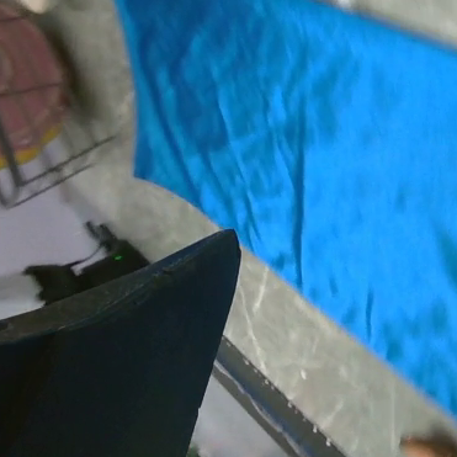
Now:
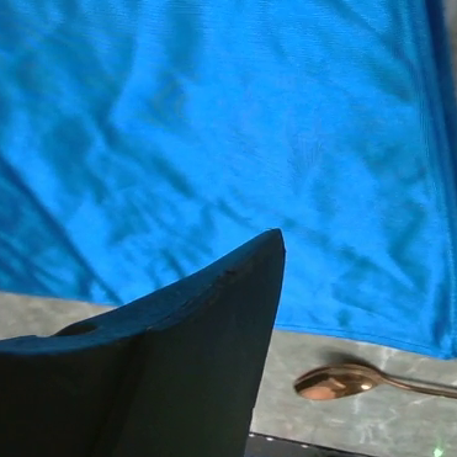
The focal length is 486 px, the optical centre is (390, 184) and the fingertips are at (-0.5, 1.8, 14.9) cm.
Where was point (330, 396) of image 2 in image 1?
out of view
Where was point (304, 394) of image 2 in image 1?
[406, 451]
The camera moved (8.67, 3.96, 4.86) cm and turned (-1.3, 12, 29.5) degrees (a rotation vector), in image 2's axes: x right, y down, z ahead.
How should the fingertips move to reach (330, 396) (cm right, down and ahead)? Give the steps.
In image 1: out of view, so can't triangulate
Depth ≈ 31.2 cm
Right of the camera = (x - centre x) × depth / focal length = (330 - 390) × 31.2 / 486 = -3.9 cm
Down from the camera = (y - centre y) × depth / focal length = (396 - 184) × 31.2 / 486 = 13.6 cm
From the fingertips = (right, down, depth) - fingertips = (-3.9, 13.6, 31.2) - (-0.5, 1.8, 14.9) = (-3.4, 11.8, 16.3) cm
Between the fingers? no
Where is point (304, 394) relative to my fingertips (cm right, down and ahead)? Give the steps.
In image 1: (406, 451)
Lens distortion: small
With the camera's turn undone = (406, 451) rotated by (1.3, -12, -29.5) degrees = (433, 418)
Disparity in x = 433 - 304 = 129 px
Pixels from centre = 433 - 390 = 43 px
Depth = (focal length × move right - pixels from centre × move ahead) / disparity = (486 × 8.67 - 43 × 4.86) / 129 = (4213.62 - 208.98) / 129 = 4004.64 / 129 = 31.0 cm
Right of the camera = (x - centre x) × depth / focal length = (304 - 390) × 31.0 / 486 = -5.5 cm
Down from the camera = (y - centre y) × depth / focal length = (394 - 184) × 31.0 / 486 = 13.4 cm
From the fingertips = (right, down, depth) - fingertips = (-5.5, 13.4, 31.0) - (-0.5, 1.8, 14.9) = (-5.0, 11.6, 16.1) cm
Between the fingers? no
